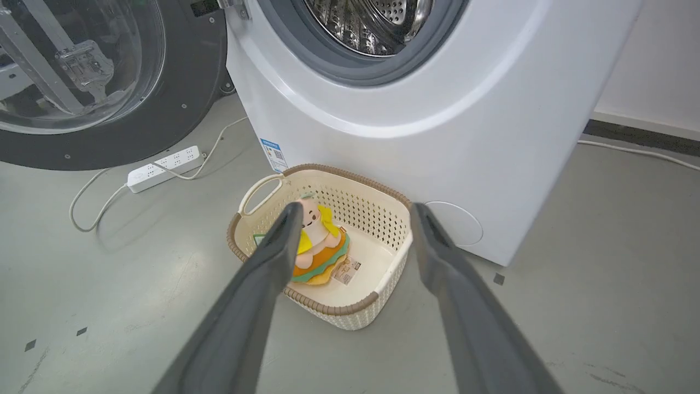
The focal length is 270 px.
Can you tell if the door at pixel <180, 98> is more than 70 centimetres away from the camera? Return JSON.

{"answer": false}

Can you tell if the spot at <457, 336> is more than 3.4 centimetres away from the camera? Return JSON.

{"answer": true}

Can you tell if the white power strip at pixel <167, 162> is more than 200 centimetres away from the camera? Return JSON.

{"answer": false}

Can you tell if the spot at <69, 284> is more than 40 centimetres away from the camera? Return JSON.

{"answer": true}

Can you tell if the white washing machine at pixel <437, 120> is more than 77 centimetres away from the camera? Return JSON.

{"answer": false}

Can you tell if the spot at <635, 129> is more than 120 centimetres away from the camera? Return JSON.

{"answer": false}

